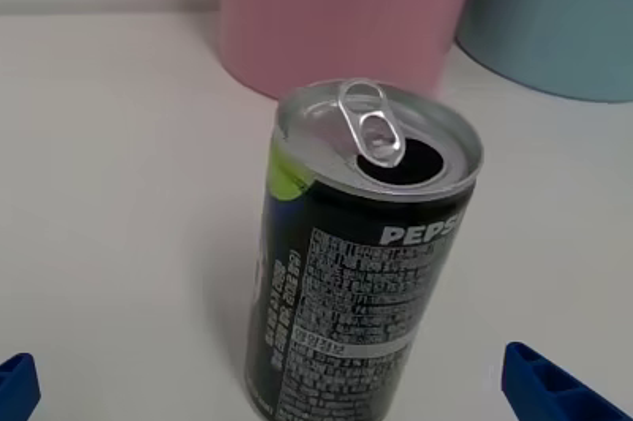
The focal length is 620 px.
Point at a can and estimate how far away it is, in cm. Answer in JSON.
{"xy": [361, 208], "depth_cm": 13.9}
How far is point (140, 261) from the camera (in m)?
0.257
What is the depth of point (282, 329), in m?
0.175
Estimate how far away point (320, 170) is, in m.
0.142
